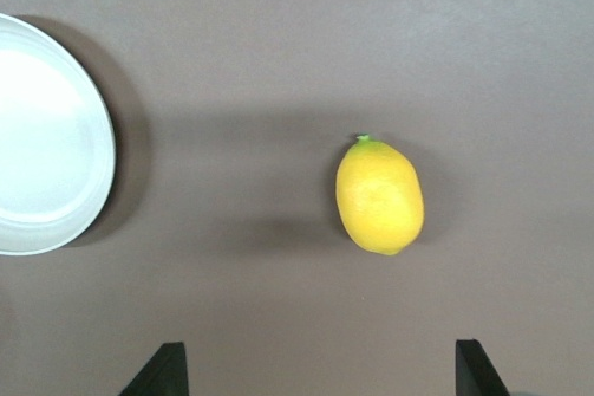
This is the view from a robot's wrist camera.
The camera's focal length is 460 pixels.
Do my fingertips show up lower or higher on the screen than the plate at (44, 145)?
lower
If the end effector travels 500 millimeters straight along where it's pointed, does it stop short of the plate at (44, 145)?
nope
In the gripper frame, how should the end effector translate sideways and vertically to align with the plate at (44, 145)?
244 millimeters left, then 63 millimeters up
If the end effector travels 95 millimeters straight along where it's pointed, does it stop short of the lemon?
yep
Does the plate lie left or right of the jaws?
left
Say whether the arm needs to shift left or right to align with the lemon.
right
